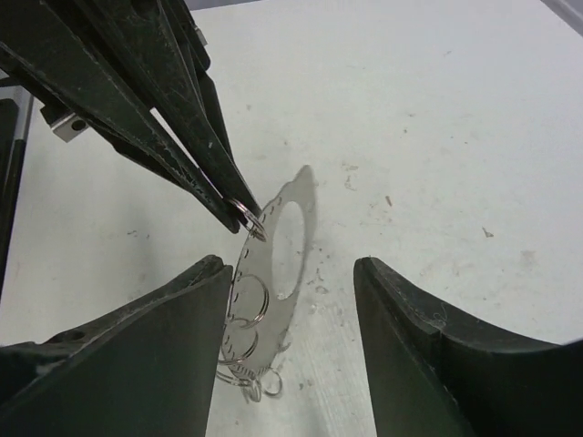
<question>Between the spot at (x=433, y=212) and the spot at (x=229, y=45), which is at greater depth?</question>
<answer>The spot at (x=229, y=45).</answer>
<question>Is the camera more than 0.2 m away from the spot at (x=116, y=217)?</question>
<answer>Yes.</answer>
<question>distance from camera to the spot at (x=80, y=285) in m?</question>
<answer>0.333 m.</answer>
